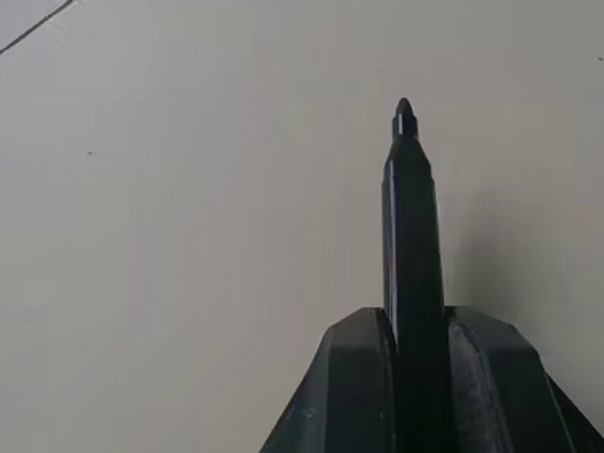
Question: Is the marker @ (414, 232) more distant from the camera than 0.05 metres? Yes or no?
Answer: Yes.

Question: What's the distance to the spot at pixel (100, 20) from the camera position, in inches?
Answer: The depth is 7.3 inches.

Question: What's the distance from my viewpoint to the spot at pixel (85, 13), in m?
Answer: The spot at pixel (85, 13) sits about 0.188 metres away.

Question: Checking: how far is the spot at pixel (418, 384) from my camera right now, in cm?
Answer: Looks like 8.0 centimetres.

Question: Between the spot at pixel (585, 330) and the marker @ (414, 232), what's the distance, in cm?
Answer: Just about 3.2 centimetres.

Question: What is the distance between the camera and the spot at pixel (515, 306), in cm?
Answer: 10.1 centimetres from the camera.

